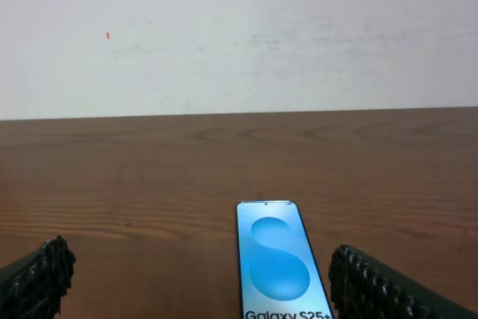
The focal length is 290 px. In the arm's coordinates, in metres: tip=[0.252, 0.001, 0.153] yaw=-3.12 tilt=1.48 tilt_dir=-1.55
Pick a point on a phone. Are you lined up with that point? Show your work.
Phone: pixel (278, 257)
Spot straight below the gripper: below the picture
Offset right in the picture ≈ 0.071 m
Offset up in the picture ≈ 0.128 m
Picture right, in the arm's axes = (cos(yaw), sin(yaw)) = (cos(-3.12), sin(-3.12)) = (-1.000, -0.022)
Picture up, in the arm's axes = (-sin(yaw), cos(yaw)) = (0.022, -1.000)
Move = offset right × picture right + offset up × picture up = 0.071 × (-1.000, -0.022) + 0.128 × (0.022, -1.000) = (-0.068, -0.130) m
Target = tip + move = (0.252, 0.001) + (-0.068, -0.130) = (0.184, -0.129) m
Distance to move = √((-0.068)² + (-0.130)²) = 0.147 m
Lined up (within 0.02 m)? 0.147 ≥ 0.02, so no
